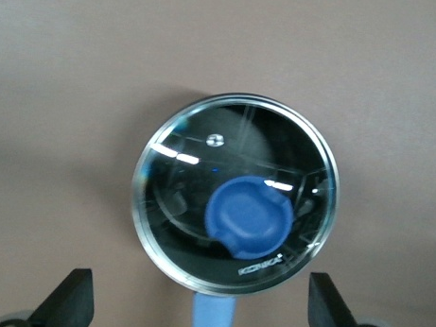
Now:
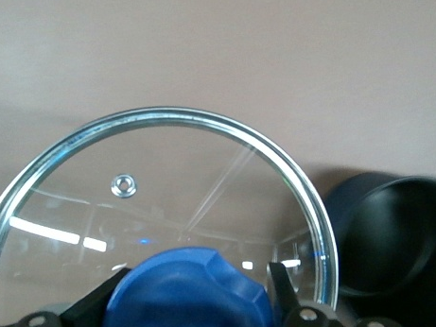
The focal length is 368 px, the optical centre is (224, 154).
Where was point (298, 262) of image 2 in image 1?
moved
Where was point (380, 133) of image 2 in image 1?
[248, 54]
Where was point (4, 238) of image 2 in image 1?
moved
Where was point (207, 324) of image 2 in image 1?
moved
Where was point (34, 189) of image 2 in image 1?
moved
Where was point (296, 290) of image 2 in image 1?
moved
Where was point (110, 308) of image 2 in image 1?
on the gripper
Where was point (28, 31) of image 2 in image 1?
out of view
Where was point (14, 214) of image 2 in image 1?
moved
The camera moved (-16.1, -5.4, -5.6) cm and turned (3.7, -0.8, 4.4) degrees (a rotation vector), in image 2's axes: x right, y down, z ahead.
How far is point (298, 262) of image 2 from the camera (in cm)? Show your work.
Match in image 1: it moved, so can't triangulate
Depth by eye ≈ 19.9 cm
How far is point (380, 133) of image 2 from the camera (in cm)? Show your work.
Match in image 1: (248, 54)
Lens distortion: small
Without the rotation = (248, 54) rotated by (-3.7, 0.8, -4.4) degrees = (246, 77)
Disparity in x = 246 − 380 = -134 px
Pixels from centre = 246 − 224 = 22 px
Depth = (focal length × move right − pixels from centre × move ahead) ÷ disparity = (368 × (-16.1) − 22 × (-5.6)) ÷ (-134) = (-5924.8 − (-123.2)) ÷ (-134) = -5801.6 ÷ (-134) = 43.3 cm
